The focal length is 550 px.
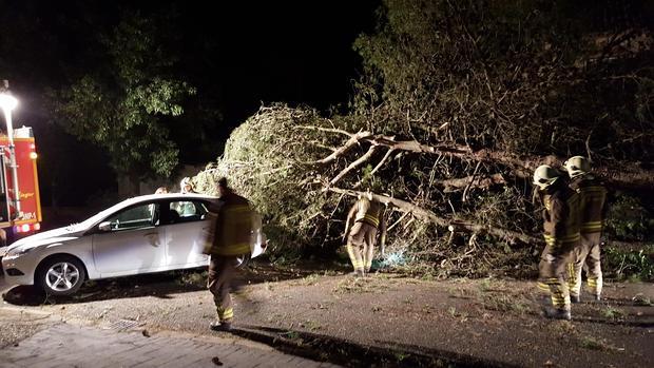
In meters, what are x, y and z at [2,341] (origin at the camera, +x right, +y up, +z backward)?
(-3.20, -1.55, -5.41)

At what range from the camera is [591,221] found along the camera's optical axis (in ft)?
19.7

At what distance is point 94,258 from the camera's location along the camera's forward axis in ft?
23.8

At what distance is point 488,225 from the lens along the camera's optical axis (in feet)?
26.5

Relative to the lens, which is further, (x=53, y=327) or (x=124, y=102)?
(x=124, y=102)

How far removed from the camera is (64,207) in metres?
18.9

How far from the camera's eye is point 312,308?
6242 millimetres

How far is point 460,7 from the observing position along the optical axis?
889 cm

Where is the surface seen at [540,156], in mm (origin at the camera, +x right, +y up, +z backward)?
(3185, 409, -8180)

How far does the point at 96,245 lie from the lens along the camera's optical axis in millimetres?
7277

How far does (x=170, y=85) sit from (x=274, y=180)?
17.1 feet

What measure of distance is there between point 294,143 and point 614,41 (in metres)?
5.48

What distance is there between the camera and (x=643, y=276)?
287 inches

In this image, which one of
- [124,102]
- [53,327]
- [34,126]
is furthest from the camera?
[34,126]

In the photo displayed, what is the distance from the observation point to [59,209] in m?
18.3

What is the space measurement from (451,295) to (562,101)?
369cm

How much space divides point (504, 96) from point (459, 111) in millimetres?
872

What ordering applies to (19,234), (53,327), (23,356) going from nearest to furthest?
1. (23,356)
2. (53,327)
3. (19,234)

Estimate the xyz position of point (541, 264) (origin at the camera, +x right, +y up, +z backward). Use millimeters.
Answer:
(2196, -820, -5613)

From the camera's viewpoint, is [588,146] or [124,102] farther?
[124,102]

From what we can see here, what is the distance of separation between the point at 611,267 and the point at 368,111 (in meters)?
4.72

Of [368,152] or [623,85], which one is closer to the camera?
[623,85]

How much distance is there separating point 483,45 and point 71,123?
11.1m
